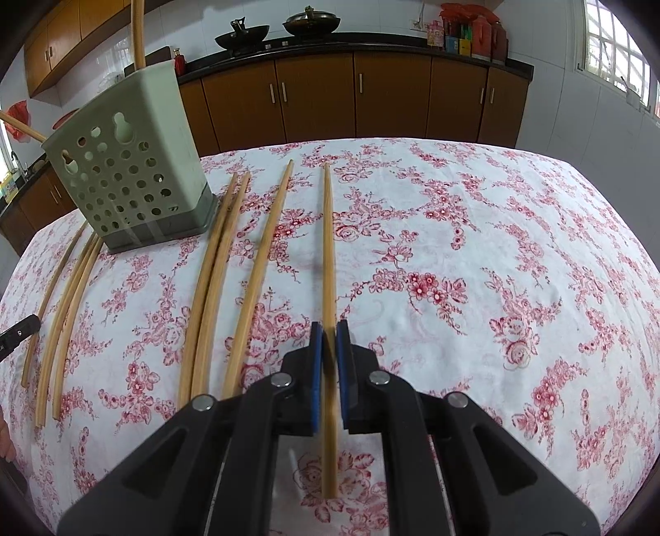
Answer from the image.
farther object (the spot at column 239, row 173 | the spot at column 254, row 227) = the spot at column 239, row 173
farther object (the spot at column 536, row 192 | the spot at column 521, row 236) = the spot at column 536, row 192
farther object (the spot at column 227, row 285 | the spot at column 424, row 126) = the spot at column 424, row 126
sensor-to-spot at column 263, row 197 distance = 22 cm
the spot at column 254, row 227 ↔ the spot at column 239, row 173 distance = 11 cm
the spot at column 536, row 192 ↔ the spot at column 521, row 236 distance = 12 cm
